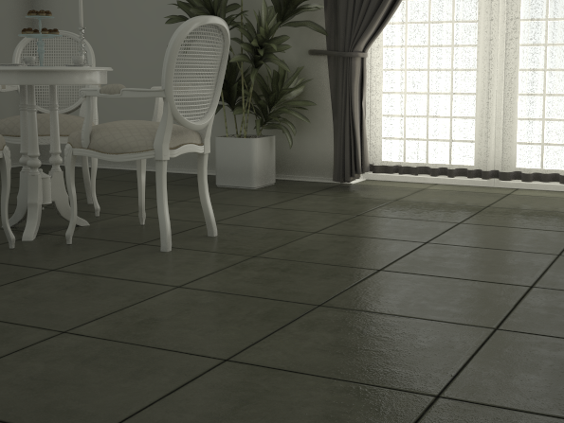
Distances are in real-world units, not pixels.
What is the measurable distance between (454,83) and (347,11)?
877 millimetres

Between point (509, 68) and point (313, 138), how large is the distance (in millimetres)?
1551

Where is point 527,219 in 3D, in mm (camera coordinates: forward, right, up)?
(4596, 1360, -42)

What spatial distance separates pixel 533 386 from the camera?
216cm

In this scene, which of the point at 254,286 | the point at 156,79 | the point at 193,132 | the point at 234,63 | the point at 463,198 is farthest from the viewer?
the point at 156,79

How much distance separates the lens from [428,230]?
4.28 m

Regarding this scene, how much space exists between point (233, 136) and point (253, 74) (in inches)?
25.5

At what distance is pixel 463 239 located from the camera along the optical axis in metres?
4.04

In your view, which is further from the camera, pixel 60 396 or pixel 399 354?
pixel 399 354

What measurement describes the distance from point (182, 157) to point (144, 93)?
3.09 m

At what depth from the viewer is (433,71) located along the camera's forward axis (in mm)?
5677

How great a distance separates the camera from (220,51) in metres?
3.97

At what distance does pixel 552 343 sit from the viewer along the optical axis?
8.20ft

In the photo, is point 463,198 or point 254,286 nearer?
point 254,286

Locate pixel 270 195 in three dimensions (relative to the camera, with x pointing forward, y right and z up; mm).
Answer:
(5518, -74, 108)

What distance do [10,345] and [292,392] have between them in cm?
91

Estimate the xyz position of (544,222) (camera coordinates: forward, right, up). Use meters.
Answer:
(4.48, 1.42, -0.06)

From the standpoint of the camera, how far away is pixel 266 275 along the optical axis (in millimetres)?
3347

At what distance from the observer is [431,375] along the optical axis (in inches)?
88.5

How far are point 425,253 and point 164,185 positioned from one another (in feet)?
3.98

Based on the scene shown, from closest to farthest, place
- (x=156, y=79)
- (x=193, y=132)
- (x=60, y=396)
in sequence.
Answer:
(x=60, y=396), (x=193, y=132), (x=156, y=79)

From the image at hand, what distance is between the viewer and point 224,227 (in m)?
4.39

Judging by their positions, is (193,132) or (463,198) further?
(463,198)
